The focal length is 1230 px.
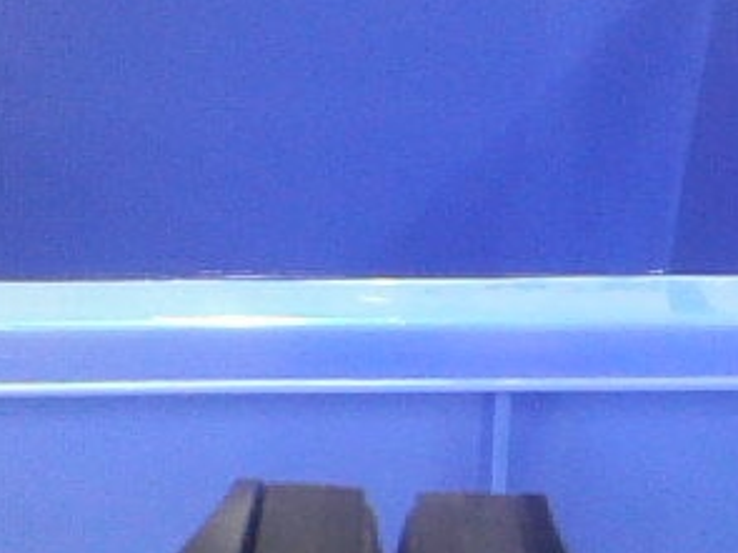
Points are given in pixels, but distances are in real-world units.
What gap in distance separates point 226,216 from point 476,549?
45.5 centimetres

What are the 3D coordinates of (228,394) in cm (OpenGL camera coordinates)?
(-2.6, -2.2, -22.5)

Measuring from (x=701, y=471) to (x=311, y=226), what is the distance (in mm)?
329

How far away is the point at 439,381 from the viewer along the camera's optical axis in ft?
0.719

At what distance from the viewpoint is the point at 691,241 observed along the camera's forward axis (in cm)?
52.0

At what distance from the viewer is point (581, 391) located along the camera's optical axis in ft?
0.748

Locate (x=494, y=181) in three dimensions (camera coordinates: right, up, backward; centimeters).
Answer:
(5.6, 4.2, -55.1)

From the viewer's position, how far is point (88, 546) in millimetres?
247

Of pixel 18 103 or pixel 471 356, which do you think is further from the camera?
pixel 18 103

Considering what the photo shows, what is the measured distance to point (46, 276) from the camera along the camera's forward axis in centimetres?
56.0

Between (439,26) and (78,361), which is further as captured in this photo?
(439,26)

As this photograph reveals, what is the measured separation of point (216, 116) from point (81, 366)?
0.325m

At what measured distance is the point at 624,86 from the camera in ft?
1.772

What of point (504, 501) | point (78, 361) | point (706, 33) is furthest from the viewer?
point (706, 33)

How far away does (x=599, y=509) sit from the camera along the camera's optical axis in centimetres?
24.5

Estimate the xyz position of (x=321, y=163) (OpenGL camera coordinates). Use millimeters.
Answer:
(-21, 50, -542)

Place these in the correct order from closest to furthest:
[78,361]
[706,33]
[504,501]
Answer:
[504,501], [78,361], [706,33]

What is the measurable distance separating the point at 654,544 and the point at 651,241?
1.018 ft

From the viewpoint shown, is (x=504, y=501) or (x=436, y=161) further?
(x=436, y=161)

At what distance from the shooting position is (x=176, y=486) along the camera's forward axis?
0.782 feet

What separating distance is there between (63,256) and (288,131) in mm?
118

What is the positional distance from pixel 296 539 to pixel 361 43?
43.8 centimetres

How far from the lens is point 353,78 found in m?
0.533
